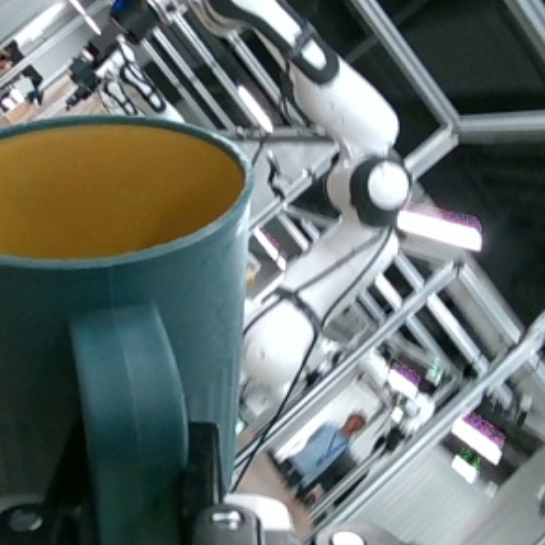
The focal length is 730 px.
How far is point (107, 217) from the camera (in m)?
0.214
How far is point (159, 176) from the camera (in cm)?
20.7
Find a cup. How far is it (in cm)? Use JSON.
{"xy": [84, 243], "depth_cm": 21.5}
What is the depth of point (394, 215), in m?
1.220
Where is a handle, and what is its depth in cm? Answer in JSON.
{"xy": [131, 387], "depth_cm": 12.7}
